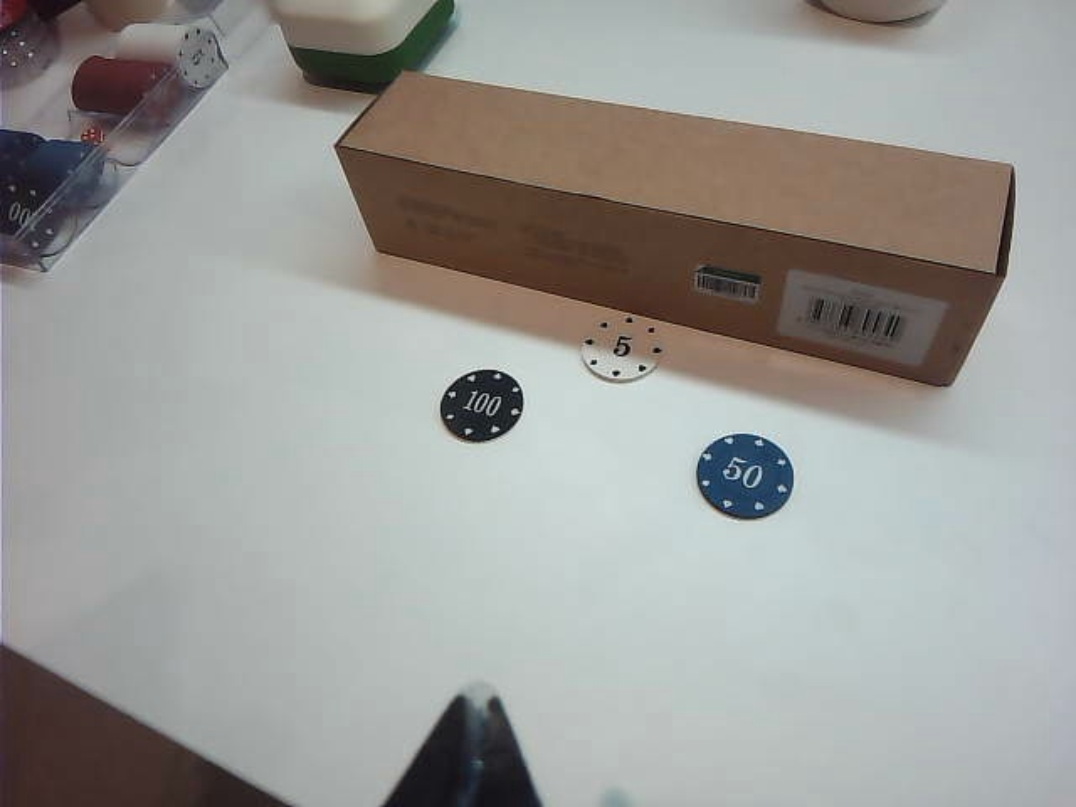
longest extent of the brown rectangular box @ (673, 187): 287 millimeters.
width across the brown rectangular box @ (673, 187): 90 millimeters.
